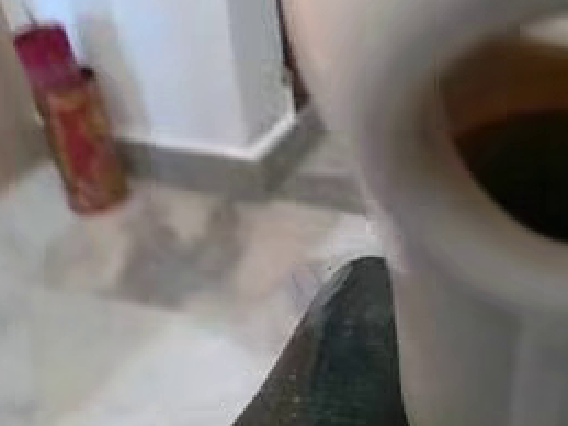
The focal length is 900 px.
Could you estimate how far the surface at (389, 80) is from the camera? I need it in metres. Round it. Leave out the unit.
0.06
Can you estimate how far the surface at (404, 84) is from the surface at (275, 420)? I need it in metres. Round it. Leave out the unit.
0.03
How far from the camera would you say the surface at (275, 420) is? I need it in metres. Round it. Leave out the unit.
0.07
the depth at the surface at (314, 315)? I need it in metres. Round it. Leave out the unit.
0.08
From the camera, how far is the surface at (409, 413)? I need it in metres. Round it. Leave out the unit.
0.07
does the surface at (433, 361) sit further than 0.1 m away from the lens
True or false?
false
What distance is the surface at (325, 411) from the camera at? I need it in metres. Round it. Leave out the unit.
0.07
